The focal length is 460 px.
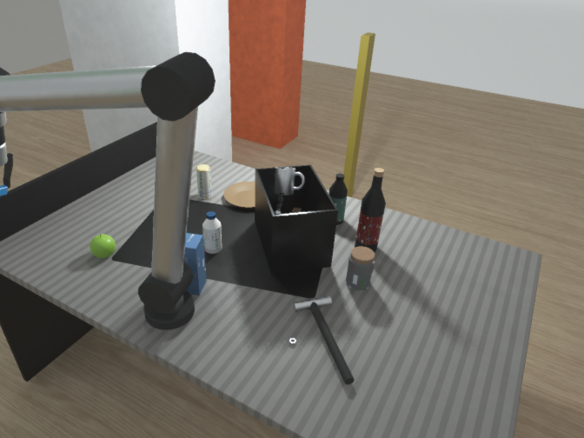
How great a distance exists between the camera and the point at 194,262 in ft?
4.230

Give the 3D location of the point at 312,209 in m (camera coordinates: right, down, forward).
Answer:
(0.072, -0.035, 1.635)

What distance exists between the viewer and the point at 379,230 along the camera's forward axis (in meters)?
1.533

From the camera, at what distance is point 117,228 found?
162.2 centimetres

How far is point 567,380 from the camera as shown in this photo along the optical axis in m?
1.993

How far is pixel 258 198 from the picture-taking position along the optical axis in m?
1.564

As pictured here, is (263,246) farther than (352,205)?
No

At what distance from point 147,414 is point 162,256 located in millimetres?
923

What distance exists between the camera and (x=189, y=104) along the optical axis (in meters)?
0.859

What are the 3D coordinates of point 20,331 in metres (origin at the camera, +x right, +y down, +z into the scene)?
(-1.042, 0.432, 1.710)

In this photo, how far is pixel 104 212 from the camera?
1701mm

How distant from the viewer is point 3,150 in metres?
1.150

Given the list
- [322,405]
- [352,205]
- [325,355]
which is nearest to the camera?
[322,405]

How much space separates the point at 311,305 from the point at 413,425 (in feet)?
1.338

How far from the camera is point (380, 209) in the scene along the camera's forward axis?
4.845 feet

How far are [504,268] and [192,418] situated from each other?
4.084 feet

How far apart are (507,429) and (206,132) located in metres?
1.914

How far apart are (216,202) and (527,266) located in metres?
1.123

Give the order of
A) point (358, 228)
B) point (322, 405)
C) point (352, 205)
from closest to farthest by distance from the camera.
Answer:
1. point (322, 405)
2. point (358, 228)
3. point (352, 205)

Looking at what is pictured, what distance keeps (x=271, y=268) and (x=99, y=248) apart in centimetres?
55.3

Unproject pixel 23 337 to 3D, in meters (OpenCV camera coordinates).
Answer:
(-1.044, 0.461, 1.729)

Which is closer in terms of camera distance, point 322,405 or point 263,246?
point 322,405

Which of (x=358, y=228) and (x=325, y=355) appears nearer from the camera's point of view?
(x=325, y=355)
